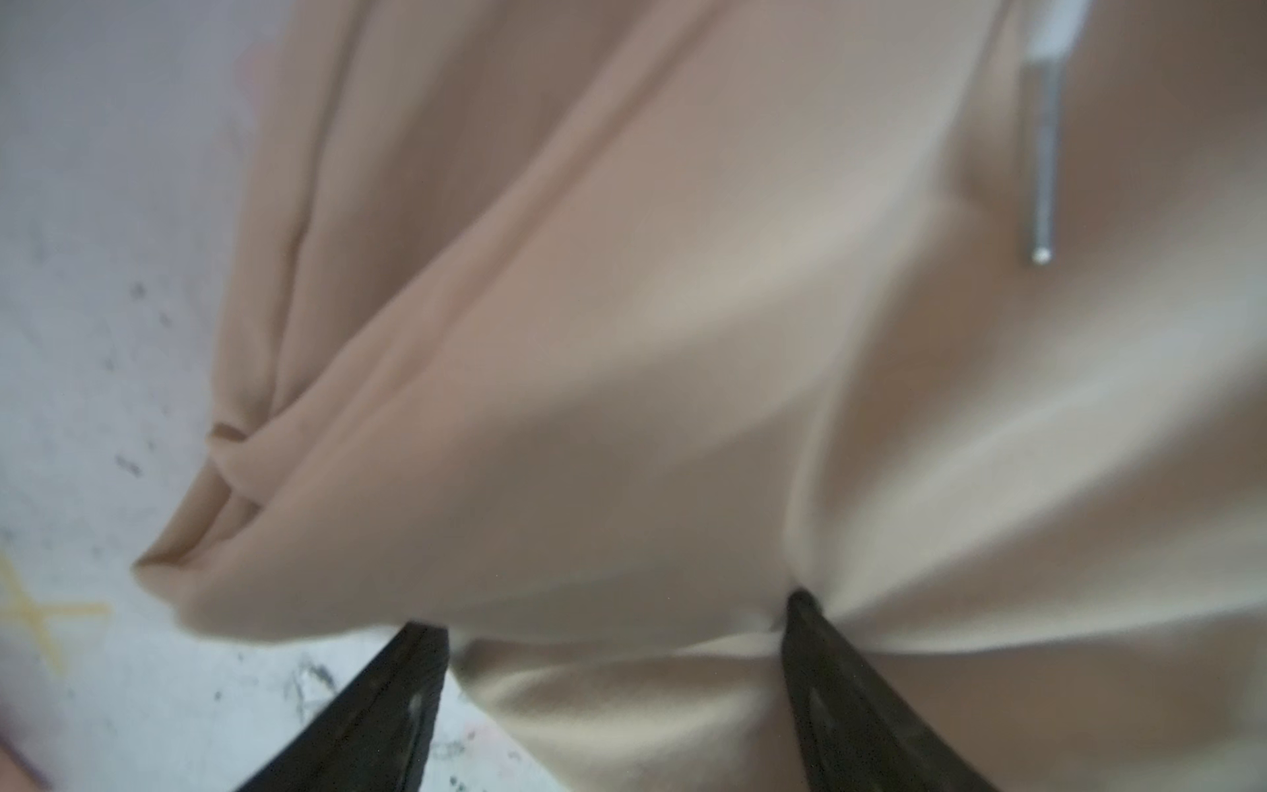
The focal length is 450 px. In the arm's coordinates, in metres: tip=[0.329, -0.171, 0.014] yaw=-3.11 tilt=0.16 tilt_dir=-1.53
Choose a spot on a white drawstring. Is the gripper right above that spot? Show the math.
White drawstring: pixel (1044, 179)
Where the gripper would land: (615, 639)
Gap right in the picture ≈ 0.060 m
Gap up in the picture ≈ 0.083 m
Picture right, in the arm's axes = (cos(yaw), sin(yaw)) = (cos(-3.11), sin(-3.11)) = (-1.000, -0.032)
Picture up, in the arm's axes = (-sin(yaw), cos(yaw)) = (0.032, -1.000)
Move = gap right × picture right + gap up × picture up = 0.060 × (-1.000, -0.032) + 0.083 × (0.032, -1.000) = (-0.057, -0.085) m
Goal = tip + move = (0.329, -0.171) + (-0.057, -0.085) = (0.272, -0.256) m
Distance to move = √((-0.057)² + (-0.085)²) = 0.102 m
Lined up (within 0.02 m)? 0.102 ≥ 0.02, so no
